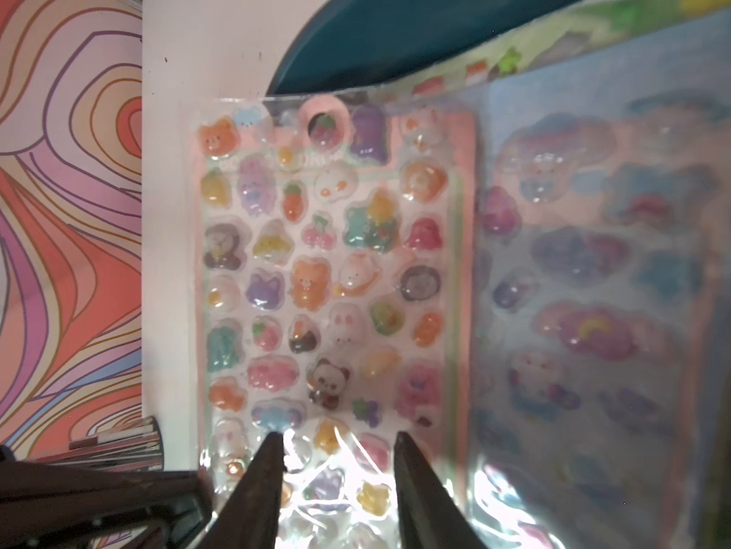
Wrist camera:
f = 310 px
### The spot at (34, 132) is how far from the camera?
38.0 cm

### Range to the spot at (472, 390)?
10.4 cm

### What distance separates the stickers at (325, 294) from the camera?
10.9 cm

### Assess if the spot at (161, 123) is at a larger distance from the camera than the spot at (96, 325).
no

### Estimate the distance that separates the spot at (161, 123) and the stickers at (325, 294).
41.4 cm

### Estimate the distance between the camera and the spot at (450, 69).
9.6 cm

